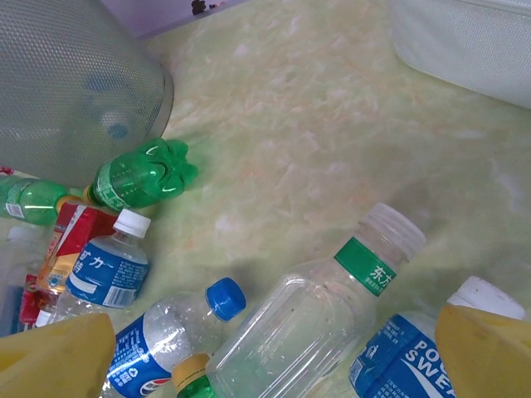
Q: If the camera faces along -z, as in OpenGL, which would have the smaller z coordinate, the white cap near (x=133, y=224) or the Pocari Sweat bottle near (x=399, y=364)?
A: The white cap.
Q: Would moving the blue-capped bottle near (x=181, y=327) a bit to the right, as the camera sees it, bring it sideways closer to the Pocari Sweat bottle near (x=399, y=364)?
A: Yes.
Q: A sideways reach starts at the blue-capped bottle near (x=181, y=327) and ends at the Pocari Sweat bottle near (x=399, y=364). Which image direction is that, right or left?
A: Right.
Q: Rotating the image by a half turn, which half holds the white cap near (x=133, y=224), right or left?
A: Right.
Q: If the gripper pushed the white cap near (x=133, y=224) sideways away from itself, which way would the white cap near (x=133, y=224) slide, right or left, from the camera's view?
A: Left.
